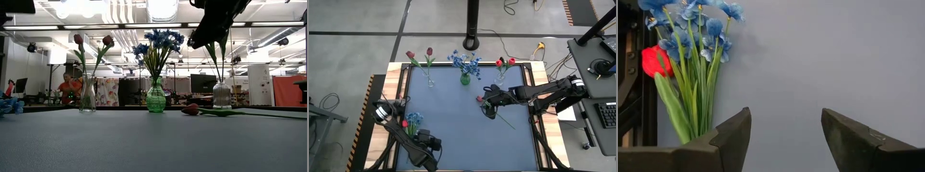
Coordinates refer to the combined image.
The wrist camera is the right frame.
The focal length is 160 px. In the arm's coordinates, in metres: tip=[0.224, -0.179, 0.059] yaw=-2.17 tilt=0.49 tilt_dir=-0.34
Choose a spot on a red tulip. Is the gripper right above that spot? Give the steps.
Red tulip: at (654, 60)
Where the gripper would land: (790, 111)
Error right in the picture ≈ -0.159 m
Error up in the picture ≈ 0.062 m
Picture right, in the arm's axes = (cos(yaw), sin(yaw)) = (cos(-2.17), sin(-2.17)) = (-0.564, -0.826)
Picture up, in the arm's axes = (-sin(yaw), cos(yaw)) = (0.826, -0.564)
Move = error right × picture right + error up × picture up = -0.159 × (-0.564, -0.826) + 0.062 × (0.826, -0.564) = (0.141, 0.096) m
Target = tip + move = (0.224, -0.179) + (0.141, 0.096) = (0.365, -0.083) m
Length of the move = √(0.141² + 0.096²) = 0.171 m
Lined up (within 0.02 m)? 0.171 ≥ 0.02, so no
